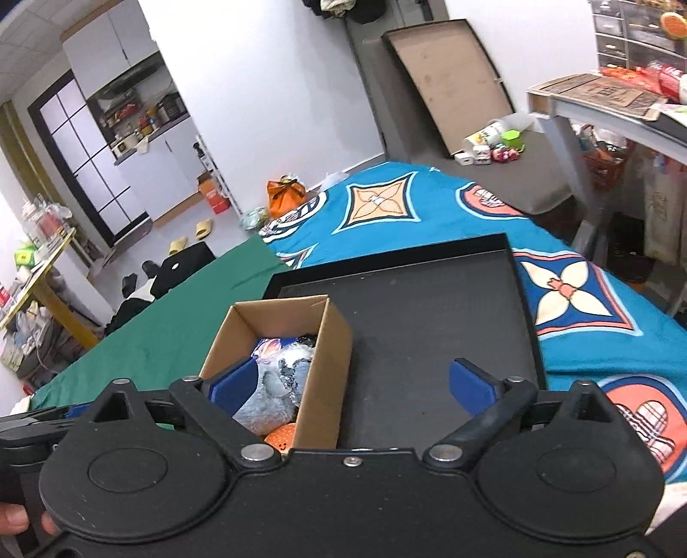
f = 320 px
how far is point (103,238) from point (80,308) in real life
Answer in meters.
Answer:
roughly 1.75 meters
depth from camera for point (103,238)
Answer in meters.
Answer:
Somewhere near 2.62 meters.
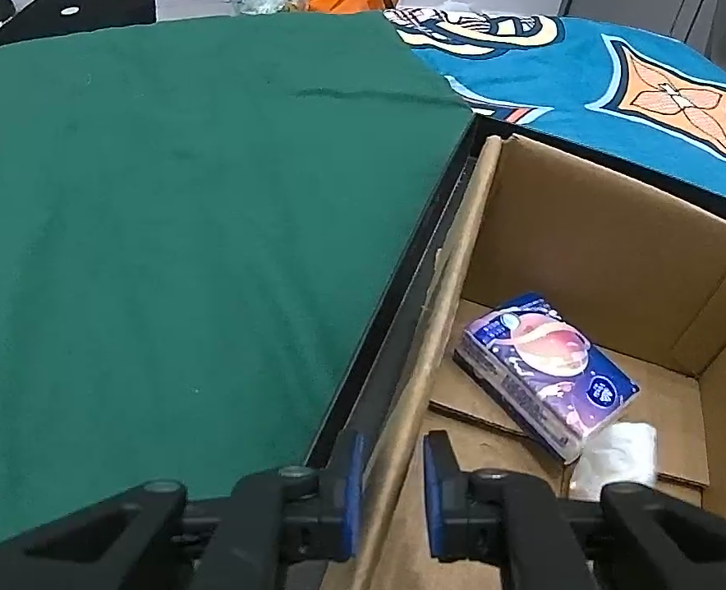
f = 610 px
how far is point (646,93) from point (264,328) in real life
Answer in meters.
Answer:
roughly 0.45 meters
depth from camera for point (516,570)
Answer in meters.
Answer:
Somewhere near 0.07 meters.
